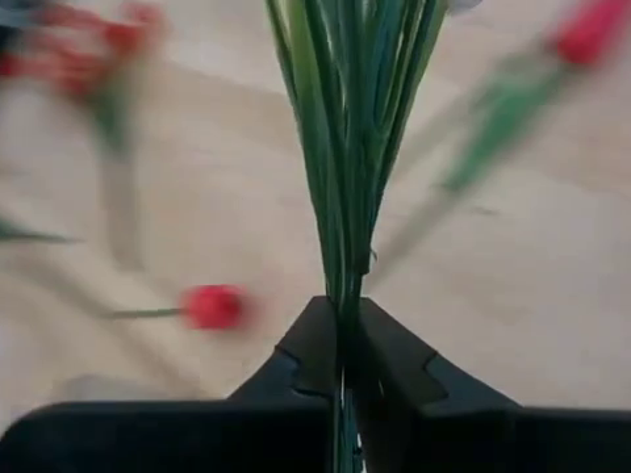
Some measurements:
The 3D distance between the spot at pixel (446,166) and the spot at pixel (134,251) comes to 281 mm.
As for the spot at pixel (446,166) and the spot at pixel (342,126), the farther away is the spot at pixel (446,166).
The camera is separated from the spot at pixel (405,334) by 82 mm.
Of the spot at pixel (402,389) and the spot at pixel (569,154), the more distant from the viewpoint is the spot at pixel (569,154).
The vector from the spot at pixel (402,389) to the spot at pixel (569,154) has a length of 263 mm.
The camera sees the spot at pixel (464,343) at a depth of 259 mm.
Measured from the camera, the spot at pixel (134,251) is 389 mm away.
